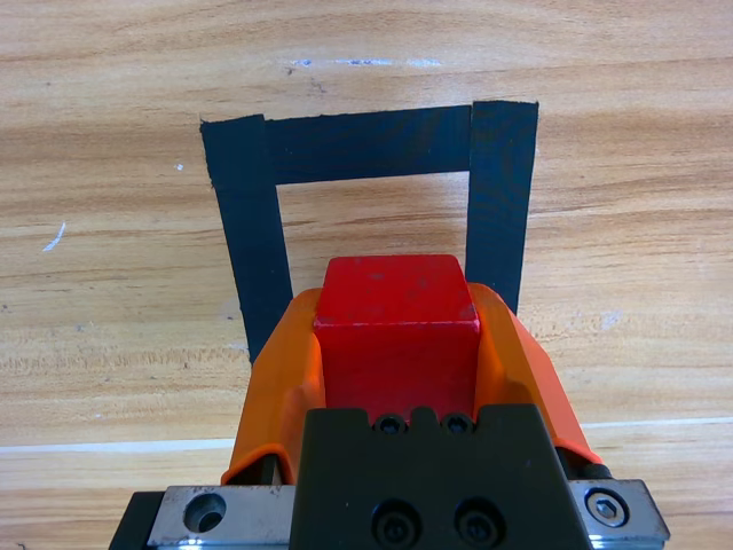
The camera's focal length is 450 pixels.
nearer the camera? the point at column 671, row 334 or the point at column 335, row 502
The point at column 335, row 502.
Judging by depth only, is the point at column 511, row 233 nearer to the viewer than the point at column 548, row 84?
No.
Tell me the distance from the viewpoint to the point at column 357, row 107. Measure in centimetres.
Approximately 13.5 cm.
